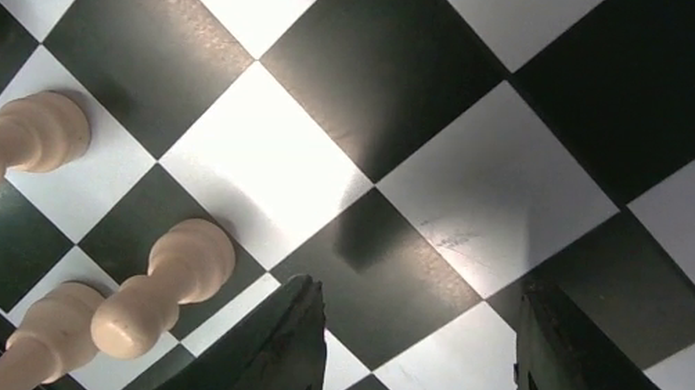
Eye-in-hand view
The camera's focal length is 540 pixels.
[request] lateral/vertical alignment correction for the chessboard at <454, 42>
In cm, please.
[reply] 0.4 centimeters to the right, 4.3 centimeters up
[request] How would you describe where the cream-white pawn at <193, 256> is, relative to the fingers, on all three gripper axes, in cm?
[reply] 4.6 centimeters to the left, 0.1 centimeters up, 1.1 centimeters forward
[request] Along the approach vector, what's the offset from the TCP to the chessboard, in cm?
[reply] Around 1.7 centimeters
